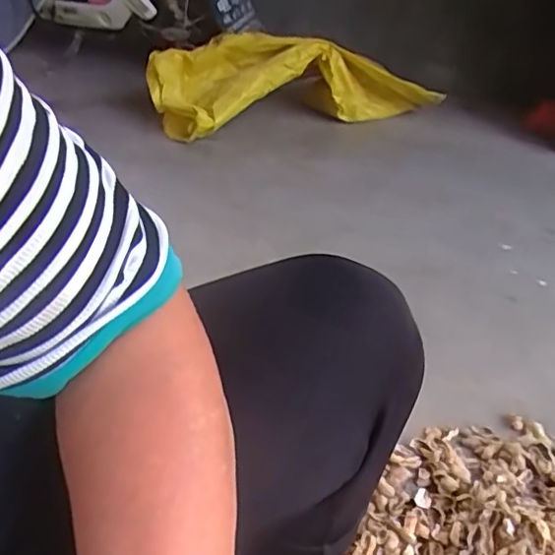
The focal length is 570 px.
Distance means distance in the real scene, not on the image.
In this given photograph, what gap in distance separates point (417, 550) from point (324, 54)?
1385mm

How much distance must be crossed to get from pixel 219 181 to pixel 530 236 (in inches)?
30.95

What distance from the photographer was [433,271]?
116.6cm

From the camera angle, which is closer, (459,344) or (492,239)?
(459,344)

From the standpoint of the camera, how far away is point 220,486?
9.45 inches

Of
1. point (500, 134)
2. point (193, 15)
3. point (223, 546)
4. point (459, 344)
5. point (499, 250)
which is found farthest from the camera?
point (193, 15)

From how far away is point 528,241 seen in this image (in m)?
1.189

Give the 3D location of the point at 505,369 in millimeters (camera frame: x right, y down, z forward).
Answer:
(337, 136, 843)

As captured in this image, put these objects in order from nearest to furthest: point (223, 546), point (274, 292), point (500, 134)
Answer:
point (223, 546)
point (274, 292)
point (500, 134)

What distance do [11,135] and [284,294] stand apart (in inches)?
8.21

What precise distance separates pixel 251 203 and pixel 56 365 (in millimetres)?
1204

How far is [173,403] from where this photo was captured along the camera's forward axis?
24.6cm

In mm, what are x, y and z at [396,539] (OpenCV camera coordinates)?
(132, 292, 634)

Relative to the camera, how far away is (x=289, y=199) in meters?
1.367

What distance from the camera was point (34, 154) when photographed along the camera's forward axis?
21.6 centimetres

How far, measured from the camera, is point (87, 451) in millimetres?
249

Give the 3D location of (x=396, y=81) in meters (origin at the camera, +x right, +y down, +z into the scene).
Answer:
(0.351, -0.580, 1.684)

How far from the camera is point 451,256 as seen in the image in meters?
1.179

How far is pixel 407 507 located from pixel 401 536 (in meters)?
0.034

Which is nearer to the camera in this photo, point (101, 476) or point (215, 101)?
point (101, 476)

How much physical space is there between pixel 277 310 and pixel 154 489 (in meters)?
0.174

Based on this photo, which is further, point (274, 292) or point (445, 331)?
point (445, 331)

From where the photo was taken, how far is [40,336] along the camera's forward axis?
0.241 m
